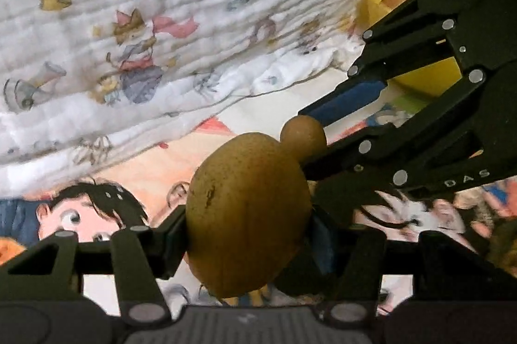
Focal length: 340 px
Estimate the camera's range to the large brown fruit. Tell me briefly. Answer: Approximately 12.6 cm.
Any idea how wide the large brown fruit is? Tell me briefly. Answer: It's about 6.3 cm across.
